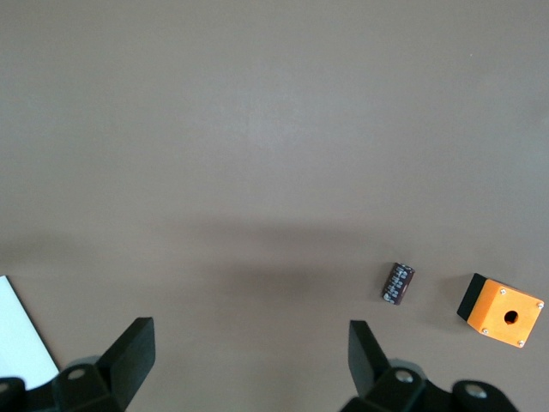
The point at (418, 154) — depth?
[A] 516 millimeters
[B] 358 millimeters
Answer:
[A] 516 millimeters
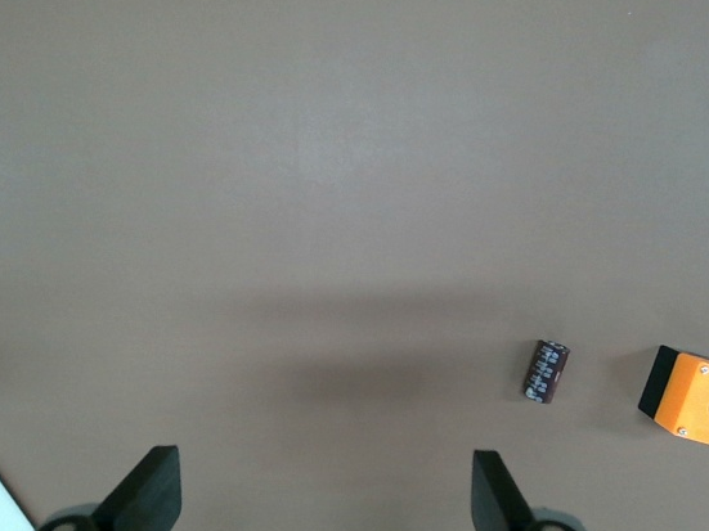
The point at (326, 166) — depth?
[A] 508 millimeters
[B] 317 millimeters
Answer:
[A] 508 millimeters
